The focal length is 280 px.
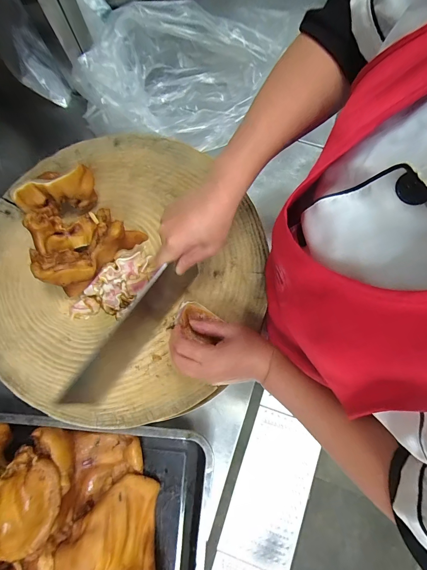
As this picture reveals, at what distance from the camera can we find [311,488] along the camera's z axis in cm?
118.0

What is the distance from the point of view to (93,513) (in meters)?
0.412

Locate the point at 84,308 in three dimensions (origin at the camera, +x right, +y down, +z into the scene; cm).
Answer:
(-19.4, 3.5, 42.9)

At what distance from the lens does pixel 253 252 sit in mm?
449

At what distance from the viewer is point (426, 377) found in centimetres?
14.8

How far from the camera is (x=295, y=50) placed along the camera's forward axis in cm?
29.1

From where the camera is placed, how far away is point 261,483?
1210mm

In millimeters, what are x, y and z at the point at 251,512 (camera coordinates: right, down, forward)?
(157, 943, 1183)

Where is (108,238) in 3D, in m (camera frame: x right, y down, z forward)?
(-0.143, -0.063, 0.387)

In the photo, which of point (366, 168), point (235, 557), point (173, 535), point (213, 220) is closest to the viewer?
point (366, 168)

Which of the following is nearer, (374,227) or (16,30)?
(374,227)

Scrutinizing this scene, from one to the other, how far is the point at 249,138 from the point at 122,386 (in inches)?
14.31

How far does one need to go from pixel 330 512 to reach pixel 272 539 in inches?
10.18

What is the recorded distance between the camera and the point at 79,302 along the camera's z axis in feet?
1.405

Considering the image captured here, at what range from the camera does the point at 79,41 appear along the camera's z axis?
58.6cm

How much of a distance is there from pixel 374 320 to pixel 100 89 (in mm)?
584

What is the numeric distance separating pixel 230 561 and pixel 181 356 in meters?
1.310

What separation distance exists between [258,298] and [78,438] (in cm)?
35.4

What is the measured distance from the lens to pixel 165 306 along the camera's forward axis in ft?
1.412

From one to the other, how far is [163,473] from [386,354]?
0.433 meters

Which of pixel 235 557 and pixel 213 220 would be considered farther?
pixel 235 557

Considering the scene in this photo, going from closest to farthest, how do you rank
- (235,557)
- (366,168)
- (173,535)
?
(366,168), (173,535), (235,557)

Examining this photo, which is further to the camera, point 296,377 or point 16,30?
point 16,30
